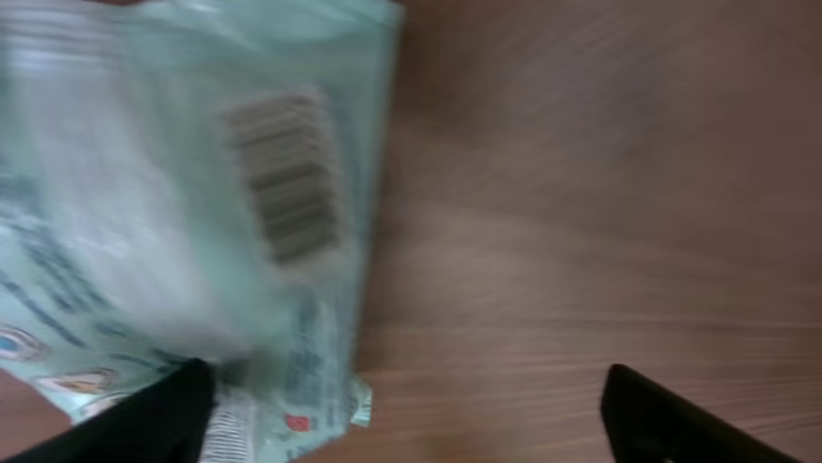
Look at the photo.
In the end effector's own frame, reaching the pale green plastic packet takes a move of 4.1 centimetres left, 5.8 centimetres up and 0.9 centimetres forward.
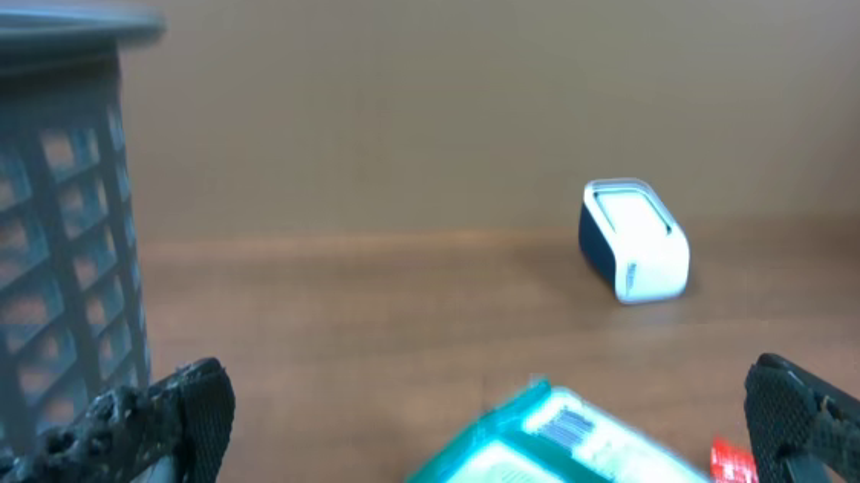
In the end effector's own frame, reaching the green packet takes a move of 3.5 centimetres right, 19.9 centimetres down and 14.8 centimetres forward.
